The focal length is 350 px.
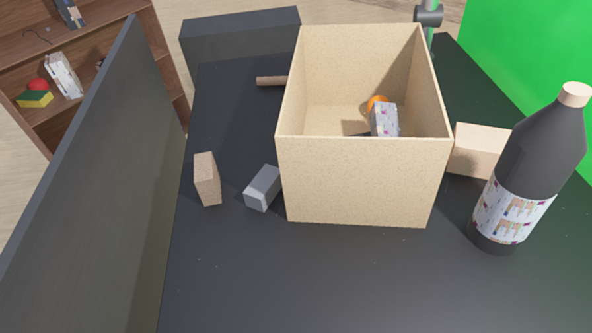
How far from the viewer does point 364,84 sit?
0.880m

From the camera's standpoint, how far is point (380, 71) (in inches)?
33.41

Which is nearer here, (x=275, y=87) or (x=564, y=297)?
(x=564, y=297)

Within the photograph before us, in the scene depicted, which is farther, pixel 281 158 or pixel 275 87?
pixel 275 87

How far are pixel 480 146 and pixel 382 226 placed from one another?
0.250 m

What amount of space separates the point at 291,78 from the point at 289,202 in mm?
229

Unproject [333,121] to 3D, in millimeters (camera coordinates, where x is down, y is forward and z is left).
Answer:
(-113, 889, -96)

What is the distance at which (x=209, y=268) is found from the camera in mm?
634

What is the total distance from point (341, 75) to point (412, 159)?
0.402 m

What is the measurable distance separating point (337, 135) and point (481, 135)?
310 millimetres

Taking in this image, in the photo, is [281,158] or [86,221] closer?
[281,158]

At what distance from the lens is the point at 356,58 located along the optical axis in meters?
0.832

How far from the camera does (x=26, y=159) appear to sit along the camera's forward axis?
199.2 cm

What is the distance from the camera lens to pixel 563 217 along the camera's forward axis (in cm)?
65.0

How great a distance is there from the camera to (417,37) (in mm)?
765

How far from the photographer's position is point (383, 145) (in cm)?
52.1

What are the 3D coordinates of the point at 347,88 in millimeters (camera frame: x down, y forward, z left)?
(-198, 896, -131)
